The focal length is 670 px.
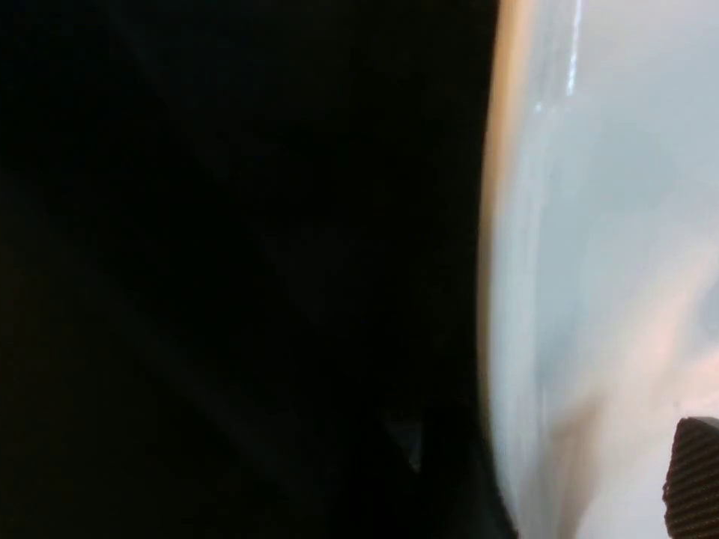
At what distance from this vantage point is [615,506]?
15.8cm

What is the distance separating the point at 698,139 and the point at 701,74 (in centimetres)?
1.3

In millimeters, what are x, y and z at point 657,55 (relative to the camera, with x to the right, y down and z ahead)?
(52, -37, 121)

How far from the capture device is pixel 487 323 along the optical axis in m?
0.137

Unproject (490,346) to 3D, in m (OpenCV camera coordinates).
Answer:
(0.026, 0.016, 0.138)

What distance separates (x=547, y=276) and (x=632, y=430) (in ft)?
0.154

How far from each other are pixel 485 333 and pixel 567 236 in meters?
0.025

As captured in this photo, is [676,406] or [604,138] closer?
[604,138]

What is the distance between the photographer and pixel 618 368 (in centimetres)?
15.2

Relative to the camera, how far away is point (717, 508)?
0.333 ft

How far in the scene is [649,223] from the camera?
5.54 inches

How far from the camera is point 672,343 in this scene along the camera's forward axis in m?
0.156

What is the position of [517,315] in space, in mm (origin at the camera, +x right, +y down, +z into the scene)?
(32, 9, 139)

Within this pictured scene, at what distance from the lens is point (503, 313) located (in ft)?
0.451

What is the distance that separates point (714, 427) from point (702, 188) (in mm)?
53

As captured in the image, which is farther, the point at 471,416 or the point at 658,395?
the point at 658,395

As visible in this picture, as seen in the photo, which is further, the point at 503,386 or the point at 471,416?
the point at 503,386

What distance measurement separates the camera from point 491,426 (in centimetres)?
14.3

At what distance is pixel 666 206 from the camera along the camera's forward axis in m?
0.140

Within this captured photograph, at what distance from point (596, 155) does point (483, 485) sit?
2.77 inches
